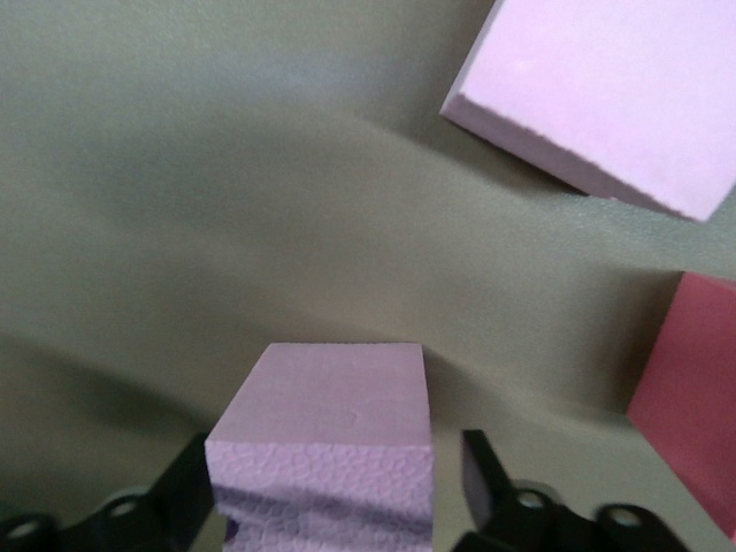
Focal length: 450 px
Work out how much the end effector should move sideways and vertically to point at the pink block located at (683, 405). 10.8 cm right and 2.3 cm up, roughly.
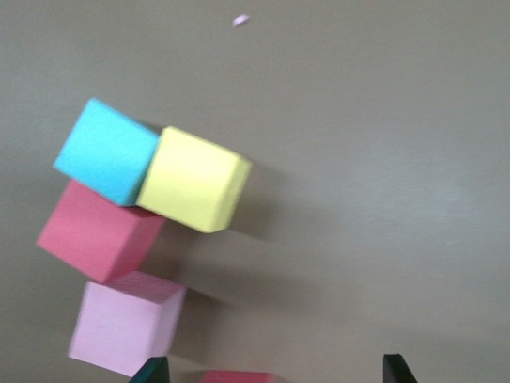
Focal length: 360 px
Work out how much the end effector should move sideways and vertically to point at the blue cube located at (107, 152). 13.0 cm left and 10.2 cm up, roughly.
